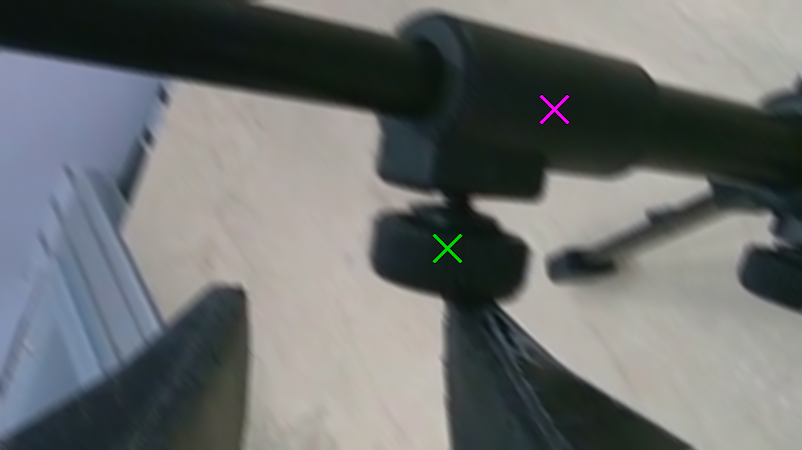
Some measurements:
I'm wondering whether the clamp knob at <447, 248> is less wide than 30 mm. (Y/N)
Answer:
Y
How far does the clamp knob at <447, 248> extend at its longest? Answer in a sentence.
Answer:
At its longest, the clamp knob at <447, 248> measures roughly 22 mm.
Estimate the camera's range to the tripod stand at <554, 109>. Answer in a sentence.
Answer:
Measured from the camera, the tripod stand at <554, 109> is 135 mm away.
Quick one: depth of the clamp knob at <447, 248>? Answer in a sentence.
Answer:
In camera coordinates, the clamp knob at <447, 248> has a depth of 132 mm.
